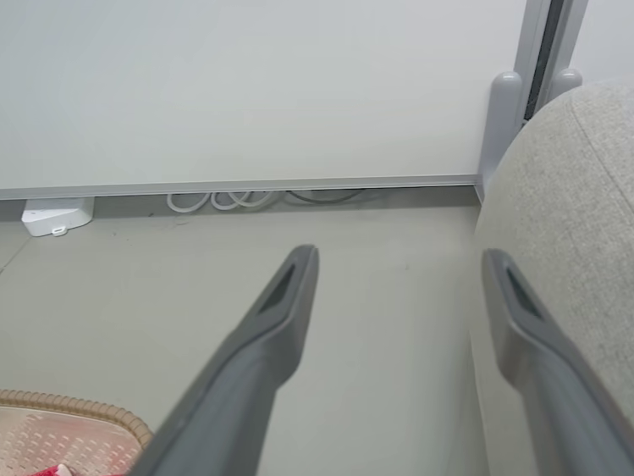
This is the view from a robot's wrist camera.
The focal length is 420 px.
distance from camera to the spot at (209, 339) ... 21.8 inches
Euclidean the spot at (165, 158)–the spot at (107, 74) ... 5.0 inches
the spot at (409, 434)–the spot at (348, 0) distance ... 19.1 inches
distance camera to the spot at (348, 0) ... 18.4 inches
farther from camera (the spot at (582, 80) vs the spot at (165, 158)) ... the spot at (165, 158)
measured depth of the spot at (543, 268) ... 8.1 inches
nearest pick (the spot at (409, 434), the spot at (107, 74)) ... the spot at (409, 434)
